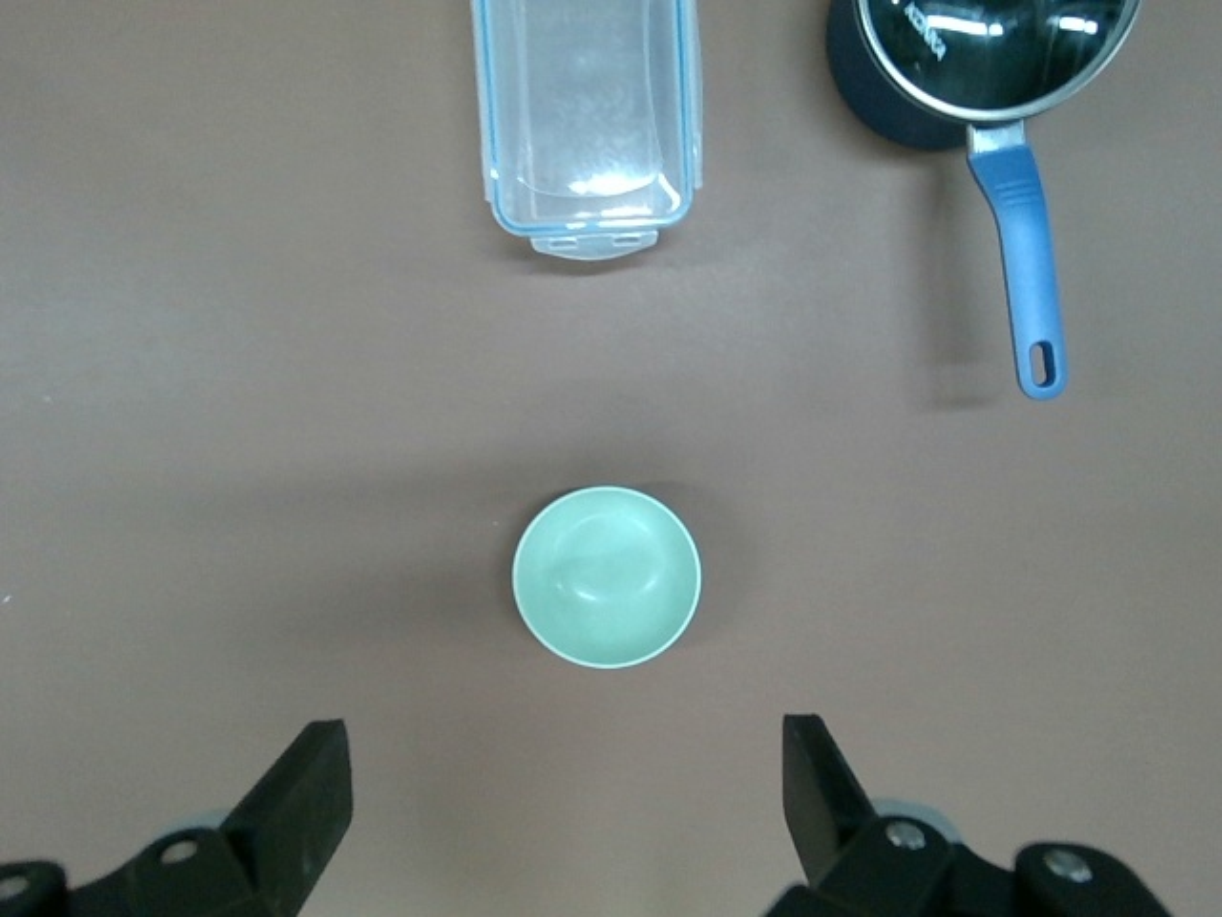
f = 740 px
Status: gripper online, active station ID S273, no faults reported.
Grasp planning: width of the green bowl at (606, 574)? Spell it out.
Five inches.

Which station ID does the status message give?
S273

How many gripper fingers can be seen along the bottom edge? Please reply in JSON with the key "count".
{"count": 2}

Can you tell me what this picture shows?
A robot gripper is open above a plain brownish-grey surface holding a small green bowl, a clear plastic container and a dark pan with a glass lid and blue handle.

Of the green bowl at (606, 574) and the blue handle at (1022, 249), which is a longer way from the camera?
The green bowl.

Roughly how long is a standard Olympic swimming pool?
50 metres

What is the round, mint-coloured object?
A small bowl

